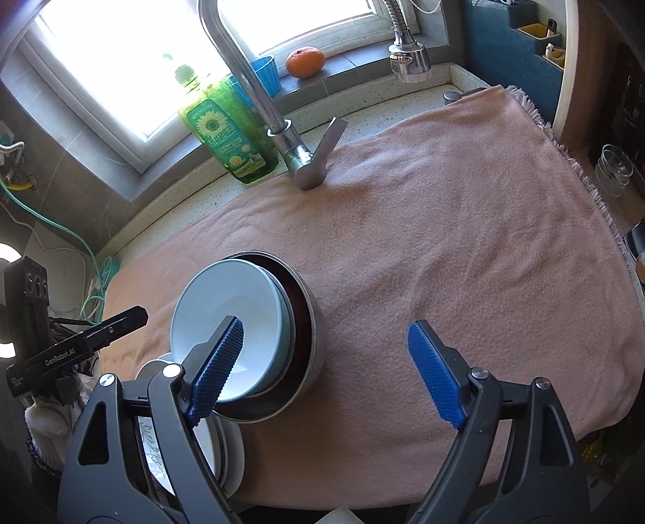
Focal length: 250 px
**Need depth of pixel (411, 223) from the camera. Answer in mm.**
Approx. 244 mm

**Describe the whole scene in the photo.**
A pinkish-brown cloth is spread over a counter beneath a bright window, with stacked bowls and plates on its left side. A metal faucet, a green bottle and an orange fruit are near the window. Dark gripper arms with blue pads reach in from the bottom of the view.

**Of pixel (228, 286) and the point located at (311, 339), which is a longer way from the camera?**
Pixel (228, 286)

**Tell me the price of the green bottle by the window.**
I can't tell from the photo.

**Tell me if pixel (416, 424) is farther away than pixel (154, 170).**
No

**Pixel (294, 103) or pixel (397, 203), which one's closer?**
Pixel (397, 203)

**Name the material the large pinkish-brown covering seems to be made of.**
Soft fabric, possibly fleece.

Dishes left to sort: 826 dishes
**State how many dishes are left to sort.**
826 dishes

